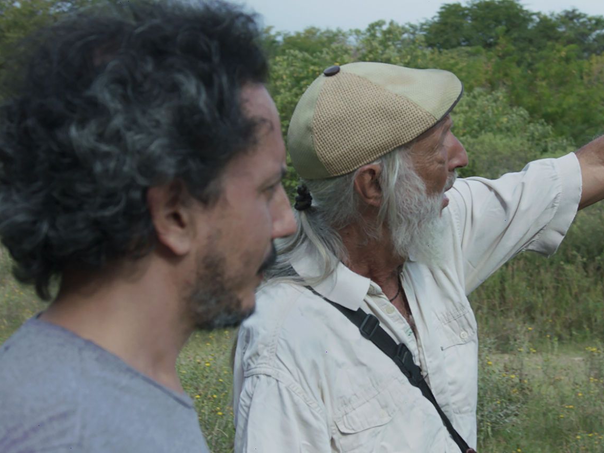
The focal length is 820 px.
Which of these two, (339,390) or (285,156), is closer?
(285,156)

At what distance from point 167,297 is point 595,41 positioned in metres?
32.3

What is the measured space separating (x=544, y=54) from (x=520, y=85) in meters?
2.18

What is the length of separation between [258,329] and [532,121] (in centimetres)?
1341

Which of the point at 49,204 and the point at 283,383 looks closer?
the point at 49,204

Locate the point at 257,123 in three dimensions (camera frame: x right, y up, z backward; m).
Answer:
(-0.07, 0.17, -1.32)

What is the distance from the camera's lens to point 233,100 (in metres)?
1.26

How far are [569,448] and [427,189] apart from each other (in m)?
2.89

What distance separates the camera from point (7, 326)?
7474 mm

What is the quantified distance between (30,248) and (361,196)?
1232mm

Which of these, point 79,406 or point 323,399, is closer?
point 79,406

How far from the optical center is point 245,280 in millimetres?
1356

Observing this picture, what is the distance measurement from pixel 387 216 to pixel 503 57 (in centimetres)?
2046

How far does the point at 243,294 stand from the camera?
1.37 metres

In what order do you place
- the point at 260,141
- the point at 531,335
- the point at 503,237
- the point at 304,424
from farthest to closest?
the point at 531,335
the point at 503,237
the point at 304,424
the point at 260,141

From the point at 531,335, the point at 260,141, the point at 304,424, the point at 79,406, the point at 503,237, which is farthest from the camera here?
the point at 531,335

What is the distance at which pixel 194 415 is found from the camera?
4.17 ft

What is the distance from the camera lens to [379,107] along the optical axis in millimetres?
2186

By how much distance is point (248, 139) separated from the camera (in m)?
1.30

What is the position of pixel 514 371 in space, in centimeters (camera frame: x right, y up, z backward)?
(141, -96, -542)

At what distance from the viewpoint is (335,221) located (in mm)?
2338

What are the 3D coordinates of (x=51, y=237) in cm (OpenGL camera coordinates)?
(-36, -2, -118)

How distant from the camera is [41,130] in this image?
1166mm
